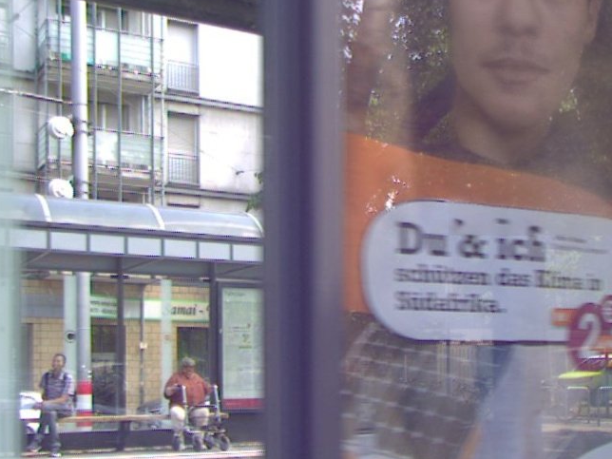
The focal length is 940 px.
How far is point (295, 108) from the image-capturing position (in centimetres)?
218

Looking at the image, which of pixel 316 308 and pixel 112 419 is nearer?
pixel 316 308

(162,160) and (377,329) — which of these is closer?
(377,329)

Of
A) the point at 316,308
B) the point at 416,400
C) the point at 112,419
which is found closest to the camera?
the point at 316,308

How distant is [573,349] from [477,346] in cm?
37

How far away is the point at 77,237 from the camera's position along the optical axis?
1114 centimetres

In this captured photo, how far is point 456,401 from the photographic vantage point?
7.83 ft

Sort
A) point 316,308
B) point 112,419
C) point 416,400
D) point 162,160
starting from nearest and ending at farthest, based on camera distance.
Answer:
point 316,308
point 416,400
point 112,419
point 162,160

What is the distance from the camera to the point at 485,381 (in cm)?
243

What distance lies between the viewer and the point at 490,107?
8.18ft

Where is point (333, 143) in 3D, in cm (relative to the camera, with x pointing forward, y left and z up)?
(224, -7, 19)

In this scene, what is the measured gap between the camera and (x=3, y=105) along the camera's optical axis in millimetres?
1866

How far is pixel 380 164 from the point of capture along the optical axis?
2347 mm

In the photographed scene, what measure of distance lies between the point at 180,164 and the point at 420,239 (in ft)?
91.8

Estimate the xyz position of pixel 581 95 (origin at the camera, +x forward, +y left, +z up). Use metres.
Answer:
(2.64, -0.76, 0.35)

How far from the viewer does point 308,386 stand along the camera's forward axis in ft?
6.96

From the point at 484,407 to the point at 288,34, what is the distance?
102 cm

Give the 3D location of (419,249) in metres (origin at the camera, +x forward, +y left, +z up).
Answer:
(2.37, -0.29, -0.05)

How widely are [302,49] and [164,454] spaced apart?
30.1 feet

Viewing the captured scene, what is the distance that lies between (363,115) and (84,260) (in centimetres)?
1135

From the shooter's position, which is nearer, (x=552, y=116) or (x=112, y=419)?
(x=552, y=116)

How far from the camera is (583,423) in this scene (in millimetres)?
2603

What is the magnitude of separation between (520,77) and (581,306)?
25.1 inches
